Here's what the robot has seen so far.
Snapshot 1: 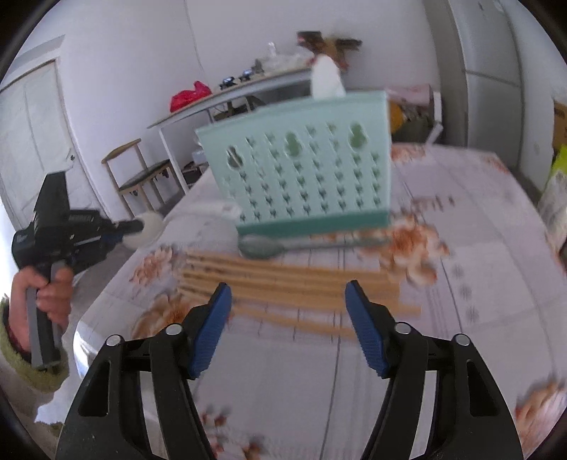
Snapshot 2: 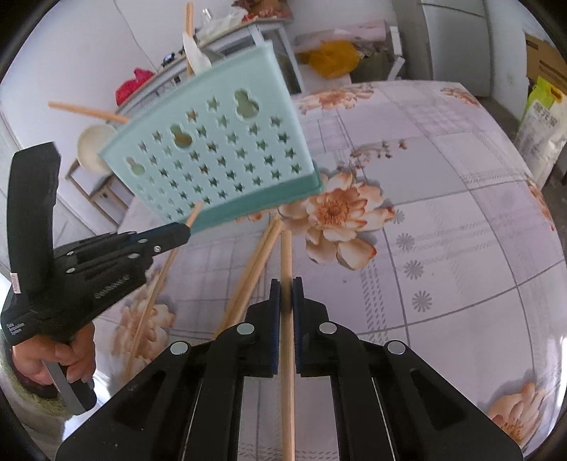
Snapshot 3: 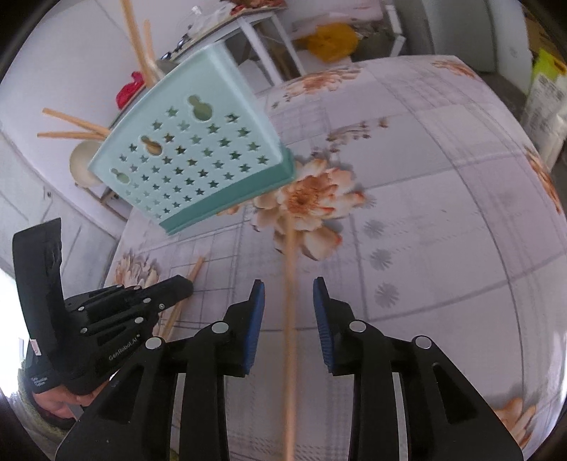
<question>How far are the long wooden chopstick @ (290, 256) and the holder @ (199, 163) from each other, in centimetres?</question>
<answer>That's roughly 11.6 cm.</answer>
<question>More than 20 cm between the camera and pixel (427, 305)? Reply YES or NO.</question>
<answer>NO</answer>
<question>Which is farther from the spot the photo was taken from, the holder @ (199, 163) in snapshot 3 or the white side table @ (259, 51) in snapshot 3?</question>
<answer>The white side table, by depth.</answer>
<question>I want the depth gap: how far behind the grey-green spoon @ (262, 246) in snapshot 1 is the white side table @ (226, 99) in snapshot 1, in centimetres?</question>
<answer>About 68.7 cm further away.</answer>
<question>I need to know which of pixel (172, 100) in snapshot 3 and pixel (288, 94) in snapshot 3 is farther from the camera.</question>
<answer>Probably pixel (288, 94) in snapshot 3.</answer>
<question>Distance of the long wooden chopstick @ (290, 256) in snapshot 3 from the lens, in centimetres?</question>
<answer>16.1 cm or so.</answer>
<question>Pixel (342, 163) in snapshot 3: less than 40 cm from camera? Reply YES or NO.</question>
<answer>YES</answer>
